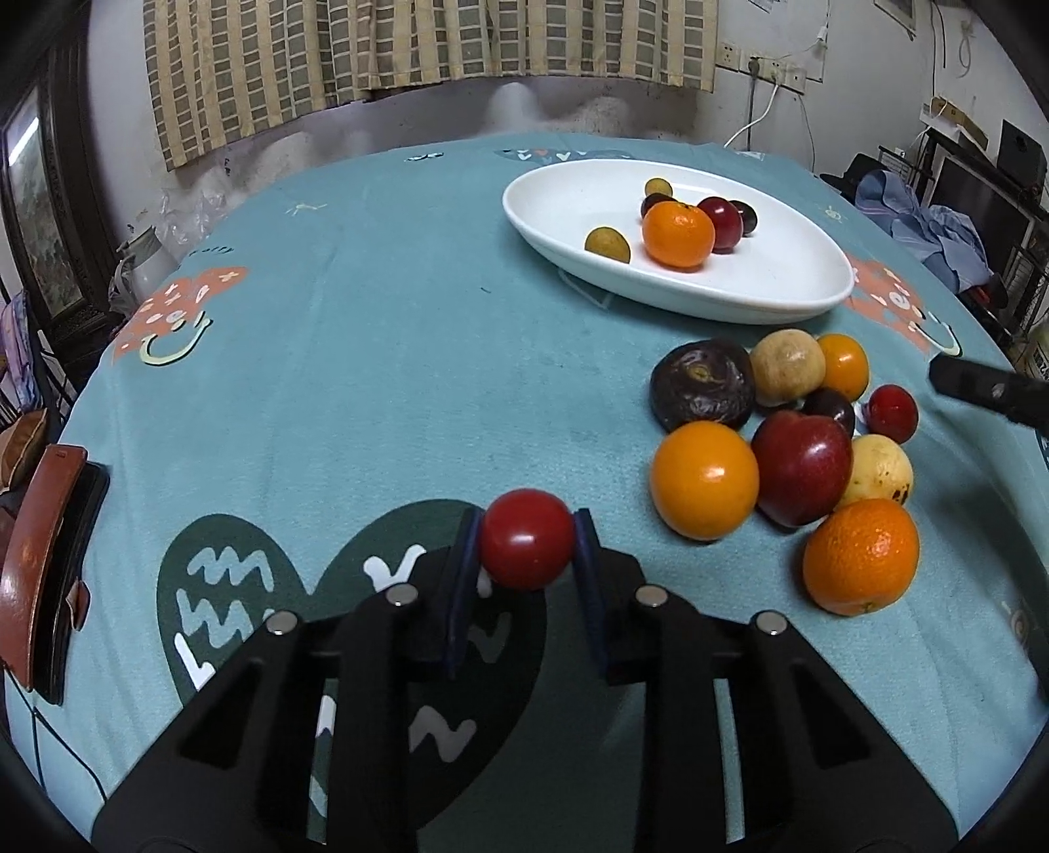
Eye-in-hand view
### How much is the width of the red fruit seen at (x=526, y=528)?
About 26 mm

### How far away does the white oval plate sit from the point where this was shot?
About 235 mm

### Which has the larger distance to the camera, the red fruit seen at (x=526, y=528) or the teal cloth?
The teal cloth

